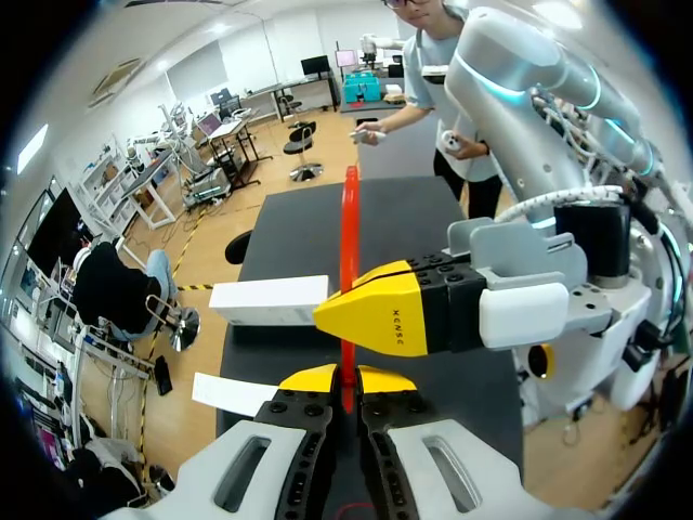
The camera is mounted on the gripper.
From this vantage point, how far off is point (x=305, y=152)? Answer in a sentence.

Point (x=305, y=152) is at a depth of 274.5 cm.

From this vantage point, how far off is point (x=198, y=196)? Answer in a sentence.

Point (x=198, y=196) is at a depth of 223.9 cm.

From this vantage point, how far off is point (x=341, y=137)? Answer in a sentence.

Point (x=341, y=137) is at a depth of 290.6 cm.

